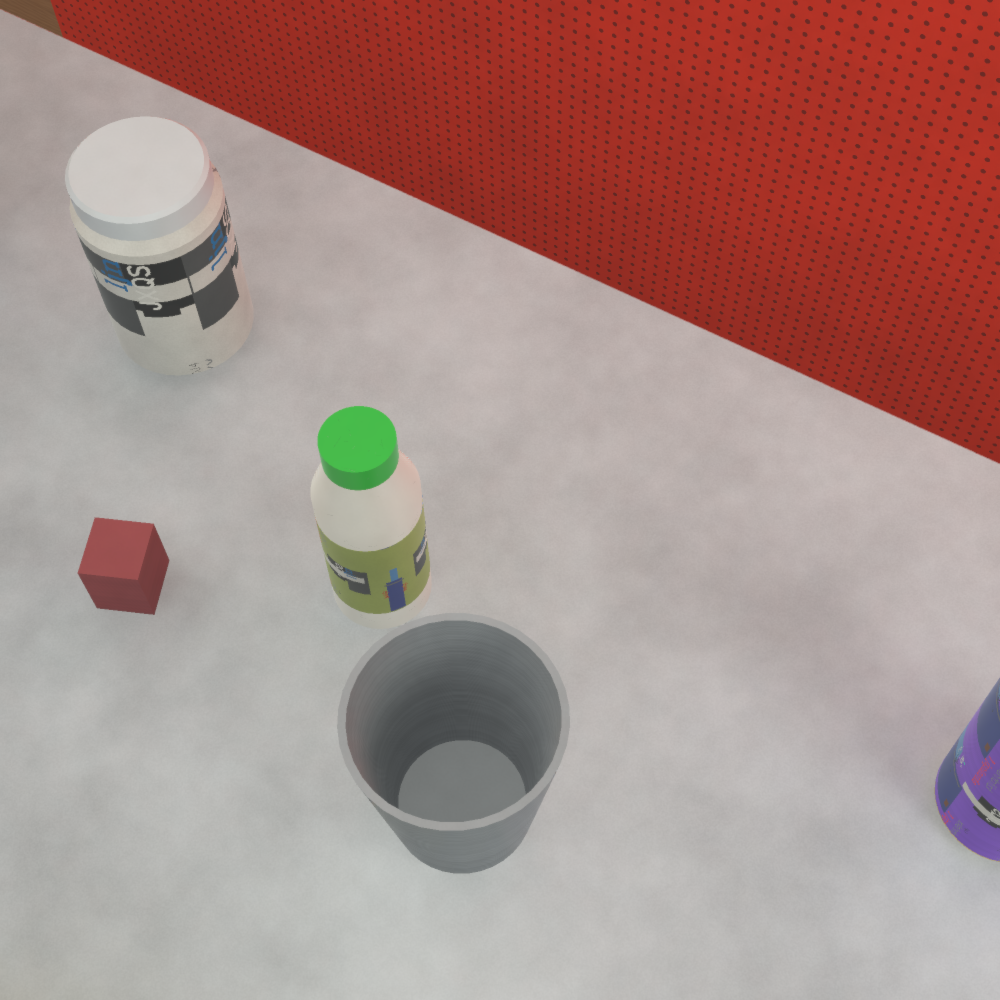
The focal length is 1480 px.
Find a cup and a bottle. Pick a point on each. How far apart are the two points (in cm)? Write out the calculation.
Cup: pixel (455, 736), depth ≈ 61.8 cm
Bottle: pixel (370, 519), depth ≈ 57.6 cm
Offset across the image ≈ 9.6 cm
Depth offset = 61.8 - 57.6 = 4.2 cm
Total distance = √(offset across the image² + depth offset²) = √(9.6² + 4.2²) = 10.5 cm
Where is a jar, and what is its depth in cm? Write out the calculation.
Position in the image: (160, 244)
Edge pixels: (117, 121), (209, 368)
Apparent span = √((209 - 117)² + (368 - 121)²) = 264 px
Real span ≈ 12.3 cm
Distance from the camera = focal length × real span / apparent span = 1480 × 12.3 / 264 = 69.0 cm
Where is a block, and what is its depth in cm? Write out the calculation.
Position in the image: (124, 565)
Edge pixels: (81, 561), (166, 570)
Apparent span = √((166 - 81)² + (570 - 561)²) = 85 px
Real span ≈ 3.9 cm
Distance from the camera = focal length × real span / apparent span = 1480 × 3.9 / 85 = 67.9 cm
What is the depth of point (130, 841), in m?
0.605
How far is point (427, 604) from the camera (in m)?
0.658
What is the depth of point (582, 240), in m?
1.151
